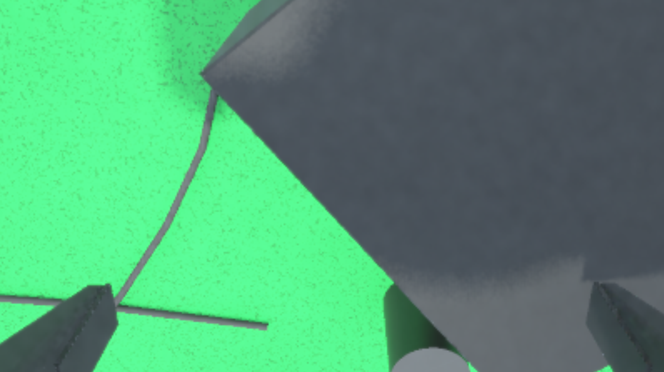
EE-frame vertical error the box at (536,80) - 5.0 centimeters up
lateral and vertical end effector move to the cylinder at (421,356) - 2.5 centimeters to the right; 5.7 centimeters down
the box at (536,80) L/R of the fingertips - right
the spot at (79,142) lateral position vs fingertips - 9.8 centimeters to the left
